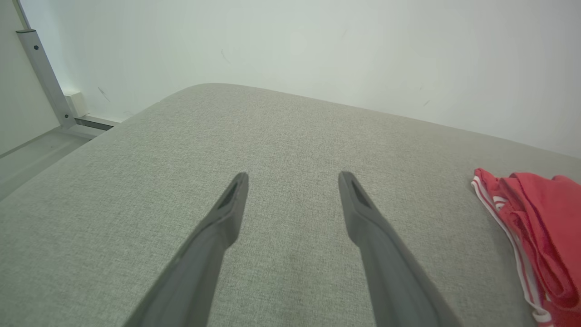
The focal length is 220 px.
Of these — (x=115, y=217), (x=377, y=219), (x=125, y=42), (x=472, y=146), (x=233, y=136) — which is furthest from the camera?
(x=125, y=42)

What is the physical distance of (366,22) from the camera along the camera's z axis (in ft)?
1.676

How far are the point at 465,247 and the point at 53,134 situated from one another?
103.0 cm

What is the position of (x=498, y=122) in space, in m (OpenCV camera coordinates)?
(0.584, -0.139, 0.589)

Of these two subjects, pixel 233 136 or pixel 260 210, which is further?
pixel 233 136

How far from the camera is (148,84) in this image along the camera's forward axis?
0.677 meters

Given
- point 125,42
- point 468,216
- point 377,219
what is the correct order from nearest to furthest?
point 377,219 → point 468,216 → point 125,42

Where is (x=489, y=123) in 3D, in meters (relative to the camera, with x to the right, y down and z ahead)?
(0.560, -0.137, 0.594)

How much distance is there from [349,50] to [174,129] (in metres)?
0.470

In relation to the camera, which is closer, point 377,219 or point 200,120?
point 377,219

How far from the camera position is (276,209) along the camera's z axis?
21.1cm

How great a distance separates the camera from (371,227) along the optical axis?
0.074 metres

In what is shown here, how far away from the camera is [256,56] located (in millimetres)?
588

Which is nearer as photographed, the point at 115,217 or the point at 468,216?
the point at 115,217

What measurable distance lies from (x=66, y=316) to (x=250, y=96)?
0.384 metres

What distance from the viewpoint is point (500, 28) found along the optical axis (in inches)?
18.56

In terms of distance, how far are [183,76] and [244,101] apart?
0.376 meters

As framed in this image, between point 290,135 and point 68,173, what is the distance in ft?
0.855

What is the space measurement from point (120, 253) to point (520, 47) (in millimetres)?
835

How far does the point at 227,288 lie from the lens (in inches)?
6.25

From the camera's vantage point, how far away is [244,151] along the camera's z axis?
27.0 cm

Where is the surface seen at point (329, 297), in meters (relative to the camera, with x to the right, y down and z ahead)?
(0.029, 0.094, 0.163)

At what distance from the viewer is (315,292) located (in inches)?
6.45
